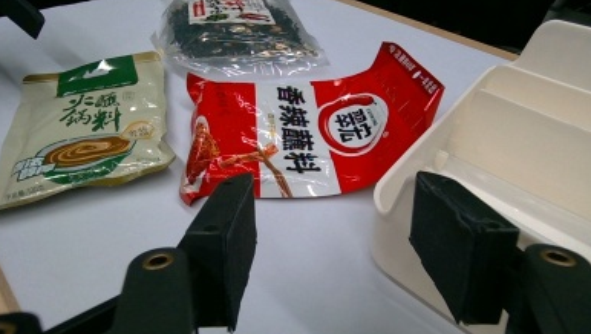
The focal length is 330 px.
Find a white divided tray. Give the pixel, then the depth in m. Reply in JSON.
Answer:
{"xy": [564, 134], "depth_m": 0.206}

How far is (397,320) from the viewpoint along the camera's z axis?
0.180m

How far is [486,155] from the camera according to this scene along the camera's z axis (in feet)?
0.815

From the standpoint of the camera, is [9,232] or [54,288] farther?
[9,232]

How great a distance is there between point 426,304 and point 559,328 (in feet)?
0.504

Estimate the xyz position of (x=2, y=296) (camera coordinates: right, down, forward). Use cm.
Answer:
(-16.5, 7.3, 19.1)

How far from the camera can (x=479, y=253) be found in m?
0.067

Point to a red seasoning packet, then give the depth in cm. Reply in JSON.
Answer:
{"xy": [303, 134], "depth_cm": 28.7}

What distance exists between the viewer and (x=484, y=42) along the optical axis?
194.2 centimetres

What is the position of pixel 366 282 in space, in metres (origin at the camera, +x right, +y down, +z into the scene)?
(0.043, 0.069, 0.196)

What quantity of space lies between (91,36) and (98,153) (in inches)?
9.70

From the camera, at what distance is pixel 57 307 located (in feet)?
0.610

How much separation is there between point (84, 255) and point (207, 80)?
18.9 cm

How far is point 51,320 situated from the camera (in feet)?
0.594

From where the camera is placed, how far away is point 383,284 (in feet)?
0.642

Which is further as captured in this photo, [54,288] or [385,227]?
[54,288]

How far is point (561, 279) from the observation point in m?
0.056

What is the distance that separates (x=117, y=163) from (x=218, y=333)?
5.94 inches

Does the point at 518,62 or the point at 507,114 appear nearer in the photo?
the point at 507,114
